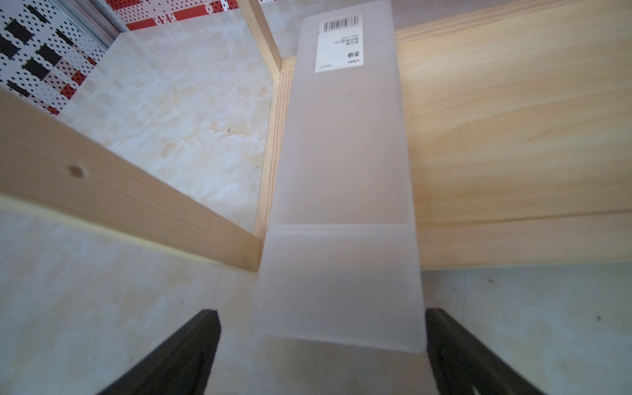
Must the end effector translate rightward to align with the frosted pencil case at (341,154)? Yes
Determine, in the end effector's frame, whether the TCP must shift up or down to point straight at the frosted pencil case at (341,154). Up
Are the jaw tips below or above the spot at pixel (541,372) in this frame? Above
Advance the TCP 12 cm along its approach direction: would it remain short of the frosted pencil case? No
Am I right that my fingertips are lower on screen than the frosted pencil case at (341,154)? Yes
